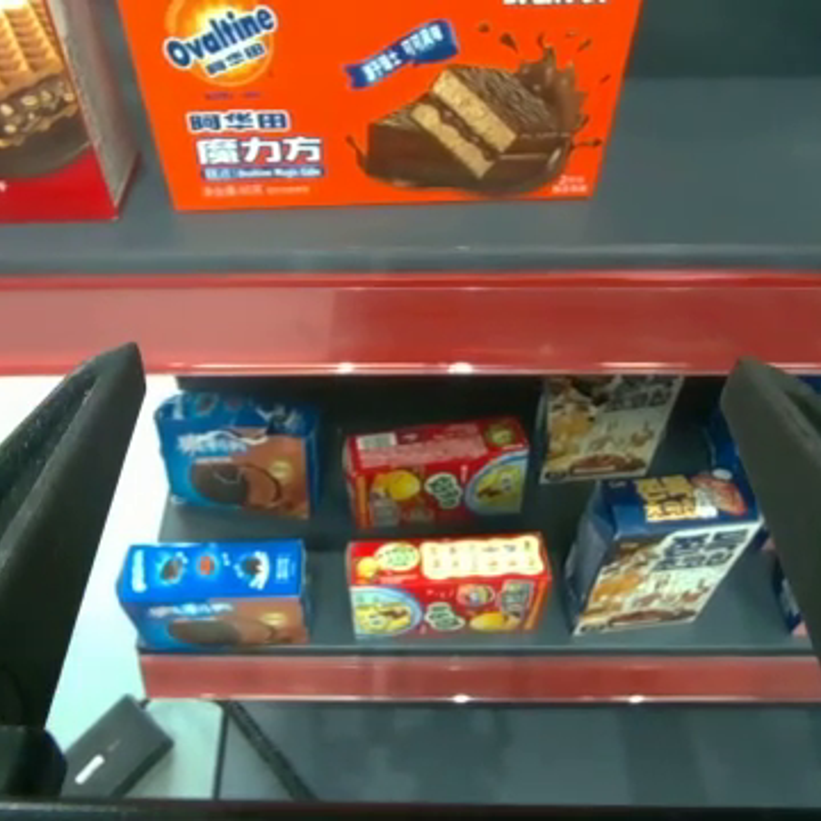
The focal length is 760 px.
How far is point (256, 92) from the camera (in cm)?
25.9
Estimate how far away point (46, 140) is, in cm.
26.9
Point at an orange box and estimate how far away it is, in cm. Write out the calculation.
Pixel: (375, 103)
Opposite edges: (147, 104), (614, 104)
Size in the image = 614 - 147 = 467 px
Real size ~ 16.4 cm
Distance = focal length * real size / size in the image = 760 * 16.4 / 467 = 26.7 cm
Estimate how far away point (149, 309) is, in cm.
28.4
